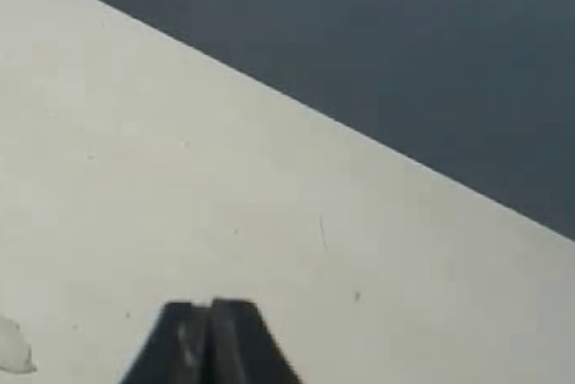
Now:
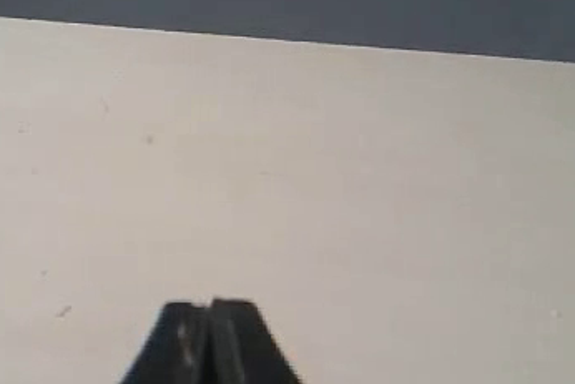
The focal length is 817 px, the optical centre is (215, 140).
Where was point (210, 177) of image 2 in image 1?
[407, 376]
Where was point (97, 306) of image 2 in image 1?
out of view
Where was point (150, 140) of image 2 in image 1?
[358, 300]
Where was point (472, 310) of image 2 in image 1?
out of view
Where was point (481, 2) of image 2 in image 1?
out of view
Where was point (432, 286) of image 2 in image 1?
out of view
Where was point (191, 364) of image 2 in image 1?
on the gripper
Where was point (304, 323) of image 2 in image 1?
out of view
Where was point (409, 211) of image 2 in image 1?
out of view
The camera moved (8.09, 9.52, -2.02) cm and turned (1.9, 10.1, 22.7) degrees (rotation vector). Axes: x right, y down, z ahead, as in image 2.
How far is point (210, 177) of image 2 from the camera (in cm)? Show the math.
In image 1: (407, 376)
Lens distortion: small
With the camera's turn undone = (407, 376) rotated by (-1.9, -10.1, -22.7) degrees = (343, 334)
Parallax in y = 334 - 177 = 157 px
Pixels from centre = 334 - 140 = 194 px
Depth = (focal length * move down - pixels from centre * move ahead) / parallax = (817 * 9.52 - 194 * (-2.02)) / 157 = (7777.84 - (-391.88)) / 157 = 8169.72 / 157 = 52.0 cm
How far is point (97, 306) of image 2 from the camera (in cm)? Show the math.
In image 1: out of view, so can't triangulate
Depth: about 42.1 cm
